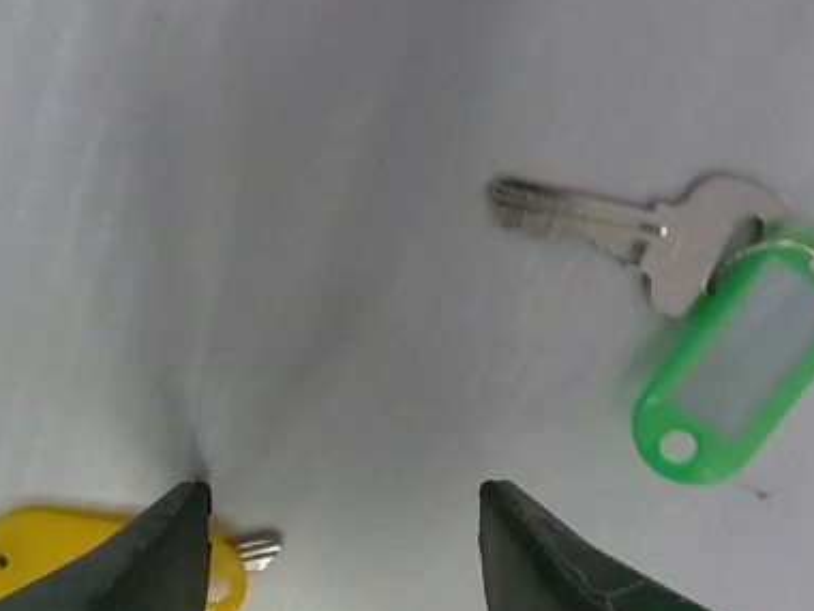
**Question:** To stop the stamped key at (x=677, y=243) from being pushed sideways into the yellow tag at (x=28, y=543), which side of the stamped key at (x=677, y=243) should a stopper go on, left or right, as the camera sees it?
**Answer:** left

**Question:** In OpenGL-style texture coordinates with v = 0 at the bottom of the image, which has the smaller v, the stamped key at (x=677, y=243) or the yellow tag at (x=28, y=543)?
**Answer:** the yellow tag

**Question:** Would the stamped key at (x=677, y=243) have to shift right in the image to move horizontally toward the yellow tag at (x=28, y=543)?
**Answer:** no

